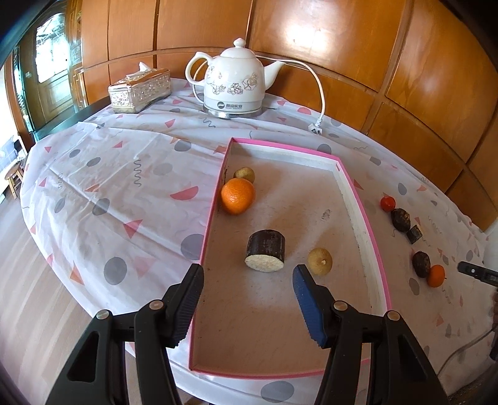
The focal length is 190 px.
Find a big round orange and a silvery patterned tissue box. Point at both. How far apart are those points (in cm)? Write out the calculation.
Big round orange: at (238, 195), depth ~ 19.7 cm
Silvery patterned tissue box: at (140, 90), depth ~ 37.0 cm
Offset in the image plane ~ 42.0 cm
Depth offset = 37.0 - 19.7 = 17.3 cm
Total distance = sqrt(offset in the image plane**2 + depth offset**2) = sqrt(42.0**2 + 17.3**2) = 45.4 cm
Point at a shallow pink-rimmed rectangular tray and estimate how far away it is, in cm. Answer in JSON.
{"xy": [355, 199], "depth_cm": 23.5}
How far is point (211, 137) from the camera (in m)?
0.33
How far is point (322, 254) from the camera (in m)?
0.18
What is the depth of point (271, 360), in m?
0.13
